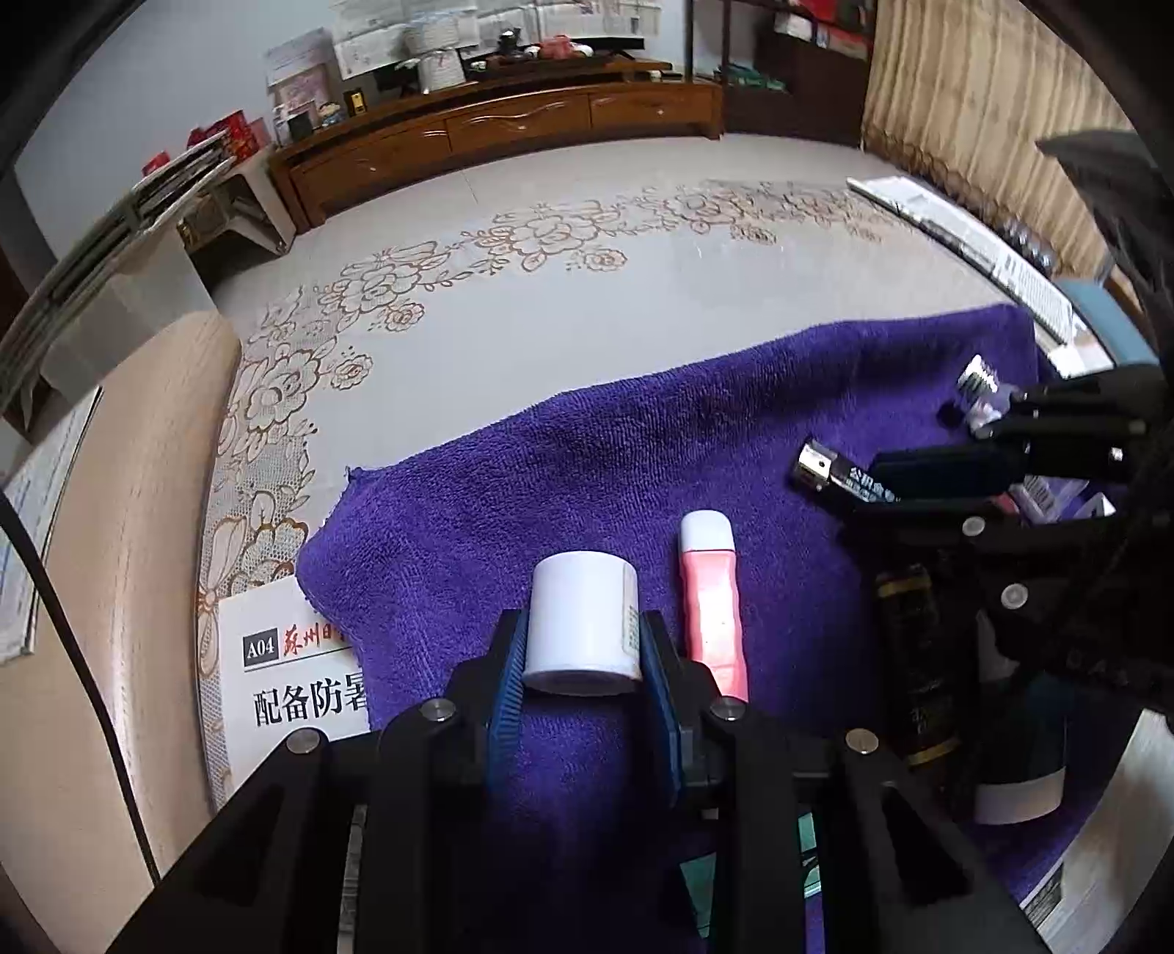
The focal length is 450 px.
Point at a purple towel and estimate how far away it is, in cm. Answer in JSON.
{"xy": [573, 456], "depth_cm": 13.2}
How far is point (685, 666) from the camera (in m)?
0.10
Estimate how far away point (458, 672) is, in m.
0.09
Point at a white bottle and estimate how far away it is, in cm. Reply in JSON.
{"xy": [580, 623], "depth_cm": 10.4}
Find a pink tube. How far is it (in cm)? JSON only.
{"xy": [711, 600], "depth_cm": 12.0}
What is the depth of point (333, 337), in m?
0.22
